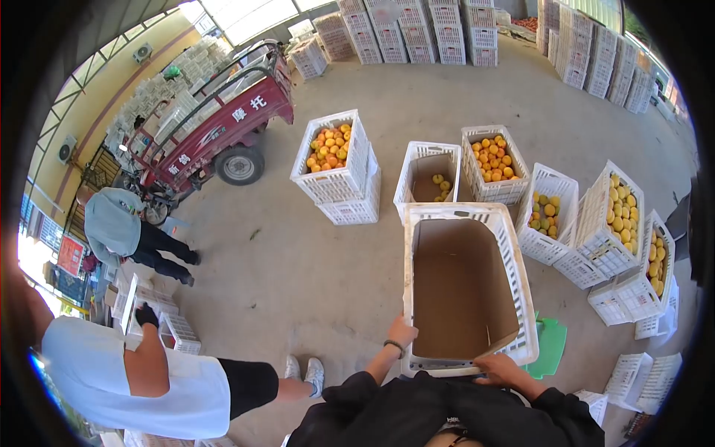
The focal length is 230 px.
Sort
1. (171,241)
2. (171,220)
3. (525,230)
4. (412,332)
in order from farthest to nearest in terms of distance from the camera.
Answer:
1. (171,220)
2. (171,241)
3. (525,230)
4. (412,332)

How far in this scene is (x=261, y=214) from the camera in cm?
193.6

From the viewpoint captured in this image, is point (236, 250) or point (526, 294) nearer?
point (526, 294)

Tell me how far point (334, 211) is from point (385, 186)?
40.9 cm

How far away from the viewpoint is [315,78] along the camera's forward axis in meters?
2.833

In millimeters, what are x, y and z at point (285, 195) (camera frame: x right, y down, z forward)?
(-636, -304, 1920)

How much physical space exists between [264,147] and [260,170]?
0.235 m

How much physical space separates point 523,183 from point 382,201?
95.6 cm

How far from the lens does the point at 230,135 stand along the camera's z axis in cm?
158.6

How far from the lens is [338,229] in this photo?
1.615 metres

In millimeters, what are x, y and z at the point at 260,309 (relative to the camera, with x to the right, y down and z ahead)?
(-730, 590, 1523)

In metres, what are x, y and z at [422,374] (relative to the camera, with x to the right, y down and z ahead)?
(0.113, 0.257, 0.336)

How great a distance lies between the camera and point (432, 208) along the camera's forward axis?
692 millimetres

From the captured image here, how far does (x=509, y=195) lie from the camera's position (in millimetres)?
1185

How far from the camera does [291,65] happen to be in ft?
9.964

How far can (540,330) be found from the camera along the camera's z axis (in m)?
0.723

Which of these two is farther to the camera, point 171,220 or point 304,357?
point 171,220

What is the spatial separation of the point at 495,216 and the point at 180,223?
3.215m

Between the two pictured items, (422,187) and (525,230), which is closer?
(525,230)

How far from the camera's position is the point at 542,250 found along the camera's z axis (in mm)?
999

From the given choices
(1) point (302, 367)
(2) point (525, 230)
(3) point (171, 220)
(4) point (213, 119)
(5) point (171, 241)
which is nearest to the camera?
(2) point (525, 230)

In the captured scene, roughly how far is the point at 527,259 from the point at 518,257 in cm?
88.8

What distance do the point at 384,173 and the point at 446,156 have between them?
48.8cm
